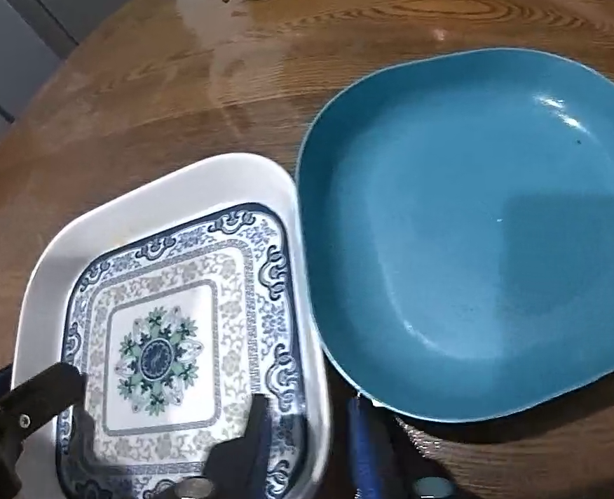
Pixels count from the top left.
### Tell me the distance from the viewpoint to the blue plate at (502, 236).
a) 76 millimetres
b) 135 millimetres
b

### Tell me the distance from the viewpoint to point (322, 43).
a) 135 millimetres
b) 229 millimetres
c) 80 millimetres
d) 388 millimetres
b

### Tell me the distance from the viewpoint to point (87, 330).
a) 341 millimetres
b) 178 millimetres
b

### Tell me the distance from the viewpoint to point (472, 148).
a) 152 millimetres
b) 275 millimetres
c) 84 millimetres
a

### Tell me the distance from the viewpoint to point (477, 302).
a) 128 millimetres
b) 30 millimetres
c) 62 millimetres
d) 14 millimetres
a

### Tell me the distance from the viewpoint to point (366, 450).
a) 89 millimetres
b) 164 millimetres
a

